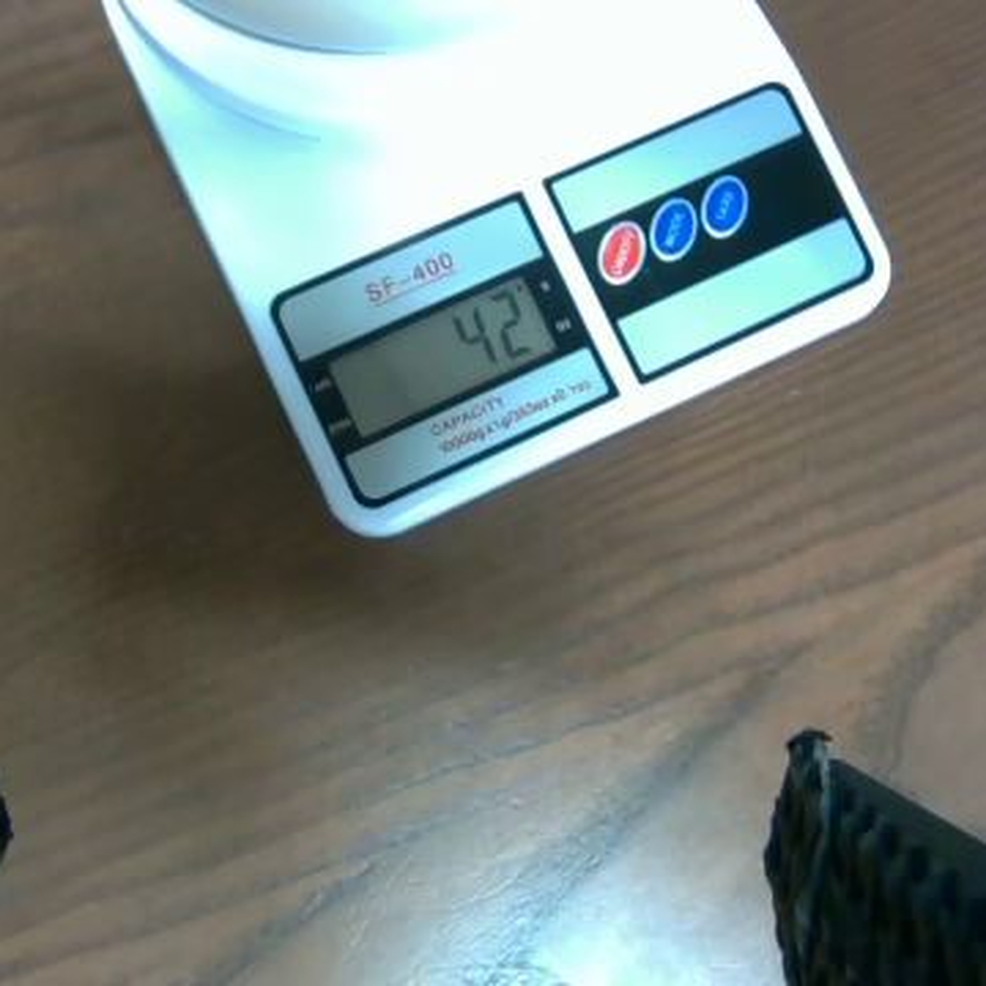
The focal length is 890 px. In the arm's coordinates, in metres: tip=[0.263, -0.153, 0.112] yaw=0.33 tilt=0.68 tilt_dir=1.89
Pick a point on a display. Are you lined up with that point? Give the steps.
Display: at (475, 340)
Where the gripper would land, going straight down: (386, 747)
Gap right in the picture ≈ 0.020 m
Gap up in the picture ≈ 0.095 m
Picture right, in the arm's axes = (cos(yaw), sin(yaw)) = (cos(0.33), sin(0.33)) = (0.946, 0.324)
Picture up, in the arm's axes = (-sin(yaw), cos(yaw)) = (-0.324, 0.946)
Move = gap right × picture right + gap up × picture up = 0.020 × (0.946, 0.324) + 0.095 × (-0.324, 0.946) = (-0.012, 0.096) m
Goal = tip + move = (0.263, -0.153) + (-0.012, 0.096) = (0.251, -0.057) m
Distance to move = √((-0.012)² + 0.096²) = 0.097 m
Lined up (within 0.02 m)? 0.097 ≥ 0.02, so no
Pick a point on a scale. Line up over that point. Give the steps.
Scale: at (524, 193)
Where the gripper would land, going straight down: (386, 747)
Gap right in the picture ≈ 0.032 m
Gap up in the picture ≈ 0.132 m
Picture right, in the arm's axes = (cos(yaw), sin(yaw)) = (cos(0.33), sin(0.33)) = (0.946, 0.324)
Picture up, in the arm's axes = (-sin(yaw), cos(yaw)) = (-0.324, 0.946)
Move = gap right × picture right + gap up × picture up = 0.032 × (0.946, 0.324) + 0.132 × (-0.324, 0.946) = (-0.012, 0.135) m
Goal = tip + move = (0.263, -0.153) + (-0.012, 0.135) = (0.251, -0.018) m
Distance to move = √((-0.012)² + 0.135²) = 0.136 m
Lined up before moving (within 0.02 m)? 0.136 ≥ 0.02, so no
